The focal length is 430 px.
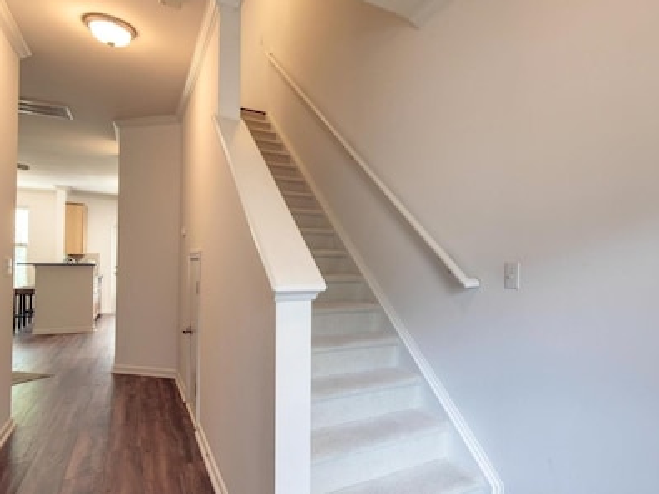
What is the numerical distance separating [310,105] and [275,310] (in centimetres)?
265

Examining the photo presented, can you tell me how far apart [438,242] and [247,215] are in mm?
1001

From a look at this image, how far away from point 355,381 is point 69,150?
6107 mm

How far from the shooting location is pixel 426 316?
232 centimetres

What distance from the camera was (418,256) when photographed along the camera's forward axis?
242 cm

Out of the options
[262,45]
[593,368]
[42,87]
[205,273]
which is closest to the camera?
[593,368]

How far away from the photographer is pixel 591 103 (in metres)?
1.44

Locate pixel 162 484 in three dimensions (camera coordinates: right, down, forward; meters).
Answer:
(-0.88, 1.30, 2.44)

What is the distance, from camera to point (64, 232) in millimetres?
10097

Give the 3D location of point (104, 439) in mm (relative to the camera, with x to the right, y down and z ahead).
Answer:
(-1478, 1313, 3109)

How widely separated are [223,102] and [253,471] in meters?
2.00

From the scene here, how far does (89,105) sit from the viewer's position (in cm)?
476

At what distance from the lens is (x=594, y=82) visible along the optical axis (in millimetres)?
1434

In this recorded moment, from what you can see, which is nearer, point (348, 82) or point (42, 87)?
point (348, 82)

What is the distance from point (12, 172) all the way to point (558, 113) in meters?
3.50

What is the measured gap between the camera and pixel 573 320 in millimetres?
1489

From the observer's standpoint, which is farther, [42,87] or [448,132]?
[42,87]

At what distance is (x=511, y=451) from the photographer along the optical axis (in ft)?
5.74

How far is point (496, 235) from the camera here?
184 cm

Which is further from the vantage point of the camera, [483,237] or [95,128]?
[95,128]

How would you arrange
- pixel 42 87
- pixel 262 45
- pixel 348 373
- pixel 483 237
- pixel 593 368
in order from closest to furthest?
pixel 593 368 → pixel 483 237 → pixel 348 373 → pixel 42 87 → pixel 262 45

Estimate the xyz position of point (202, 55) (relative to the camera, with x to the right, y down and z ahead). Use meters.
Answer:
(-0.85, -1.33, 3.24)

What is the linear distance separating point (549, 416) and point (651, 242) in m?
0.80
